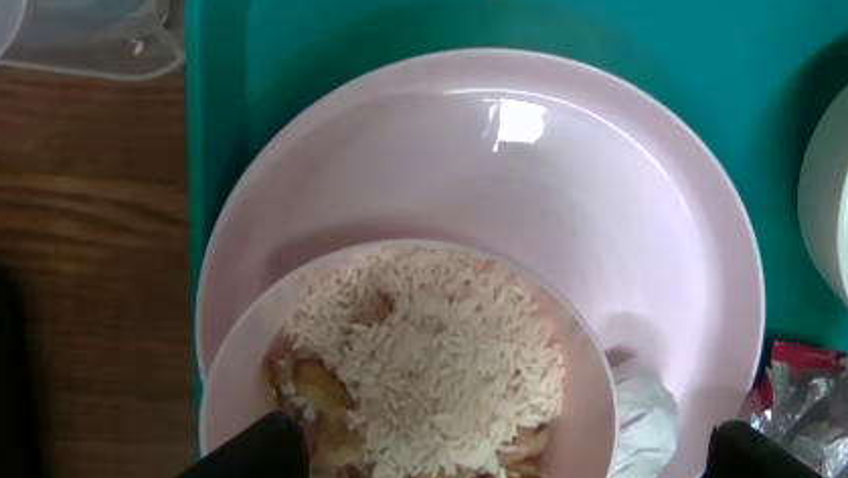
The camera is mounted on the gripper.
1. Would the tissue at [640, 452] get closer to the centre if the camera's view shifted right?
yes
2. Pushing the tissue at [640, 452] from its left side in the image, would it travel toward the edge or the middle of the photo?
the edge
